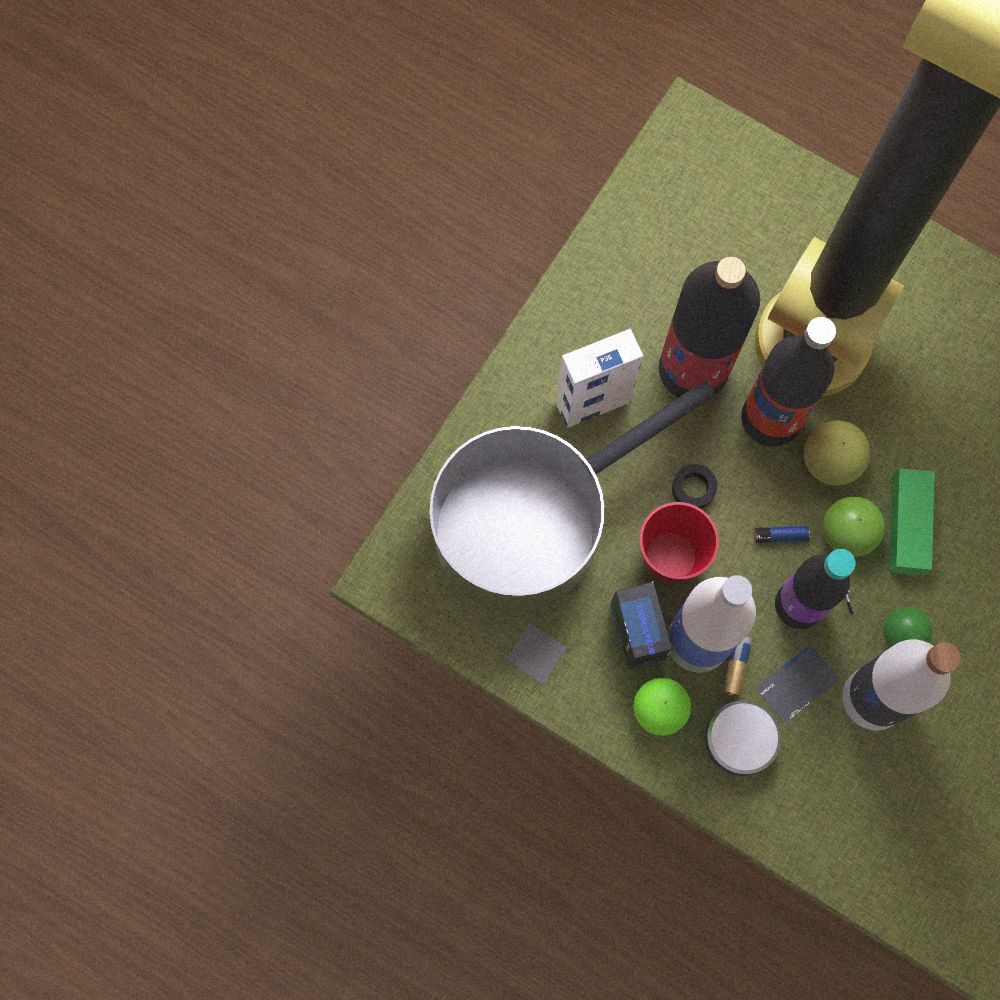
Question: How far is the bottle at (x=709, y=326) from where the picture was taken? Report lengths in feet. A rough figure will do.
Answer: Approximately 6 feet.

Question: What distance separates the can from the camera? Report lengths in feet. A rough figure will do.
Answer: Approximately 6 feet.

